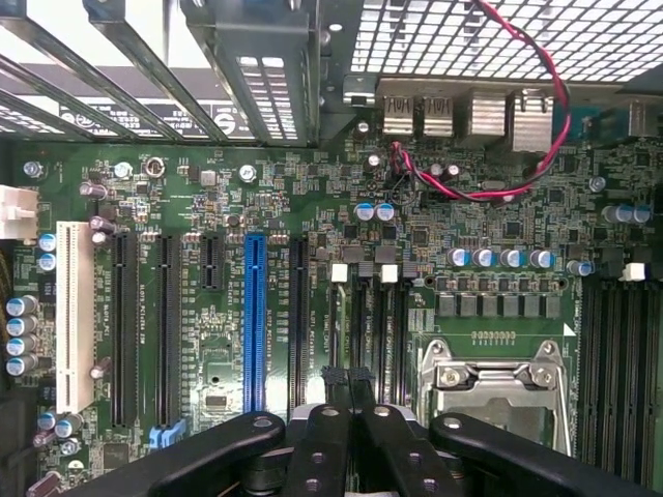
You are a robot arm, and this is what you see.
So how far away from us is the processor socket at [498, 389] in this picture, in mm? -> about 193 mm
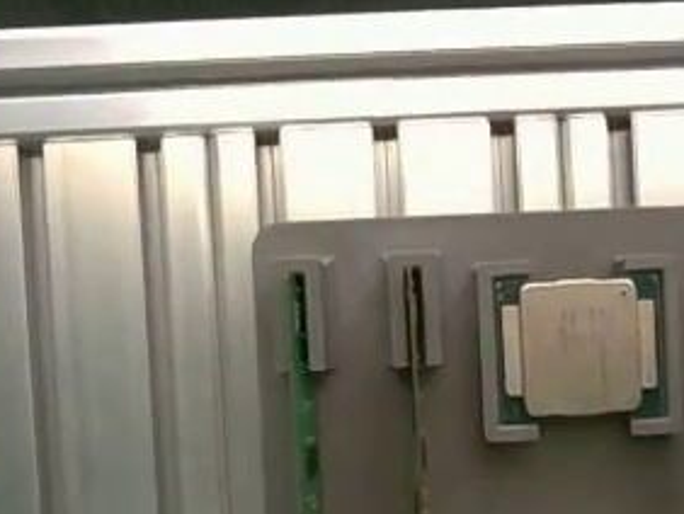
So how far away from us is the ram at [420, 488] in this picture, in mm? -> about 305 mm
